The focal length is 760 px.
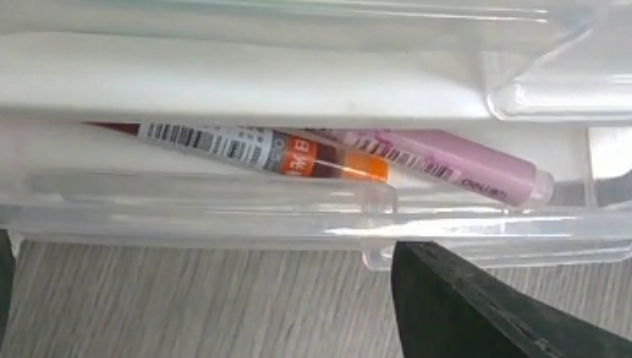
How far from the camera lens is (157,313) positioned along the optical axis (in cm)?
24.1

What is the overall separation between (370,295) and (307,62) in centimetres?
15.4

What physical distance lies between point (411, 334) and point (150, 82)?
0.219 ft

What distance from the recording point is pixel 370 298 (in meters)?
0.263

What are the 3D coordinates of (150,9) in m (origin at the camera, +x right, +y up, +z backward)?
(-0.025, 0.026, -0.112)

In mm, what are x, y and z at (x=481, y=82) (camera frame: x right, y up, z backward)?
(27, 16, -130)

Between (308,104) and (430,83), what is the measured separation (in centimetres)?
2.1

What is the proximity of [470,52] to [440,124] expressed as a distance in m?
0.013

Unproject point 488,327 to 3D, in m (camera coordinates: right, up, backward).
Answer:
(0.022, -0.019, -0.104)

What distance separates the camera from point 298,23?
118 millimetres

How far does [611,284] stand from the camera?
0.290 m

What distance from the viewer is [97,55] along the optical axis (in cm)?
11.3

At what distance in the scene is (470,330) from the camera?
0.360ft

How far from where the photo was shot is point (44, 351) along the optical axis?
229 mm

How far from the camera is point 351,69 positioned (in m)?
0.124

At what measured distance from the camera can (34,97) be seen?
4.37 inches

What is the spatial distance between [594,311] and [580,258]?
0.071 feet
